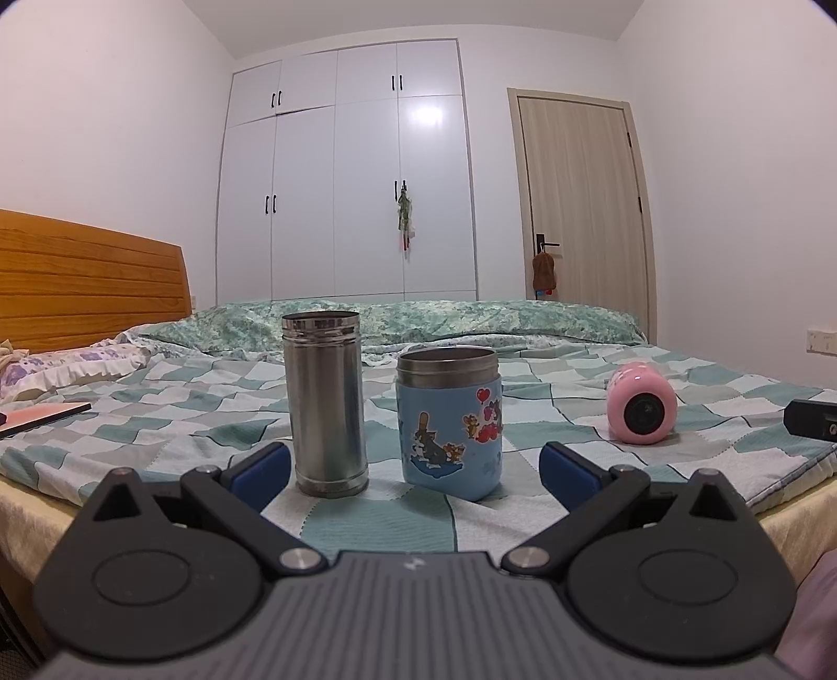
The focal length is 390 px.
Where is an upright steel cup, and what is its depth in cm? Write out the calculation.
Location: (327, 402)
Endpoints: (289, 407), (362, 402)
Size in the image = √((362 − 289)² + (407 − 402)²) = 73 px
Actual size ≈ 5.8 cm
Distance from the camera = focal length × actual size / size in the image = 390 × 5.8 / 73 = 31.0 cm
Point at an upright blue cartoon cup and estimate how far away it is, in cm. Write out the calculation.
Location: (449, 421)
Endpoints: (398, 424), (501, 422)
Size in the image = √((501 − 398)² + (424 − 422)²) = 103 px
Actual size ≈ 7.6 cm
Distance from the camera = focal length × actual size / size in the image = 390 × 7.6 / 103 = 28.8 cm
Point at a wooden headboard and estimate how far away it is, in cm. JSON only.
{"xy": [89, 276], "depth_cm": 115.2}
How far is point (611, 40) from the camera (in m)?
2.024
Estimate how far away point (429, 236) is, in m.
2.261
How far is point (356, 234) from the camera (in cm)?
228.5
